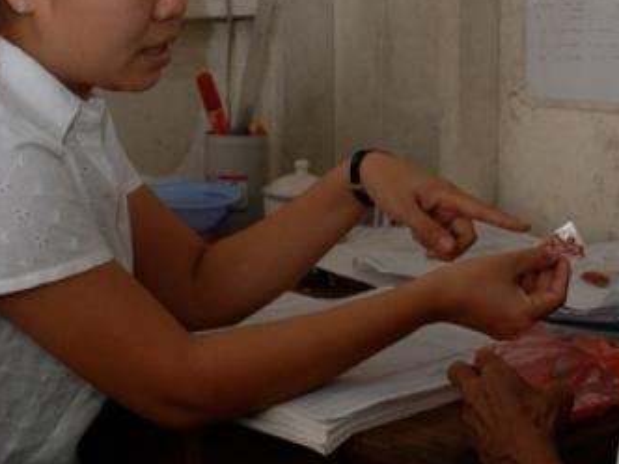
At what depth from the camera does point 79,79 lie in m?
1.64

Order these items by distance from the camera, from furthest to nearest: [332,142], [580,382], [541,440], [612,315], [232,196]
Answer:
1. [332,142]
2. [232,196]
3. [612,315]
4. [580,382]
5. [541,440]

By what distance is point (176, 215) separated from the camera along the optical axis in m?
2.12

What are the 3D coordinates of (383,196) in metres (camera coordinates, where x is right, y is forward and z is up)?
(0.09, 1.84, 0.04)

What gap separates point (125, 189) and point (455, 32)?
2.53 feet

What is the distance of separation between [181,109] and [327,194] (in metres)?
0.73

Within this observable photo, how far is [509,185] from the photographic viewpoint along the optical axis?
2488 mm

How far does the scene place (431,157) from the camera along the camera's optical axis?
2579mm

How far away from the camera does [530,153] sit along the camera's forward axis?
2.44 metres

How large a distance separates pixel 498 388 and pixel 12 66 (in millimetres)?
602

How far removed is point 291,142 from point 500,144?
1.35 ft

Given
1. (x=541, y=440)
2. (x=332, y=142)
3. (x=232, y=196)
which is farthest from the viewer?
(x=332, y=142)

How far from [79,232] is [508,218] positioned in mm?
503

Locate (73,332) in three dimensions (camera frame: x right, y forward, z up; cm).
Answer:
(-23, 150, -10)

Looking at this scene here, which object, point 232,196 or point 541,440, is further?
point 232,196

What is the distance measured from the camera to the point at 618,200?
233 cm

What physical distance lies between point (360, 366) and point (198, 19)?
1.05m

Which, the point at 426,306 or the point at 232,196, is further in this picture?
the point at 232,196

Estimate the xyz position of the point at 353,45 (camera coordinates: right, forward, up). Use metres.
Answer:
(0.08, 2.68, 0.33)

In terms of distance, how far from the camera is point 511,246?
2.18 m

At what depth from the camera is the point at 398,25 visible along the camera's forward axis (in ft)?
8.54

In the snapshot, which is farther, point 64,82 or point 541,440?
point 64,82

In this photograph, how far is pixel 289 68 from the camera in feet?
8.76
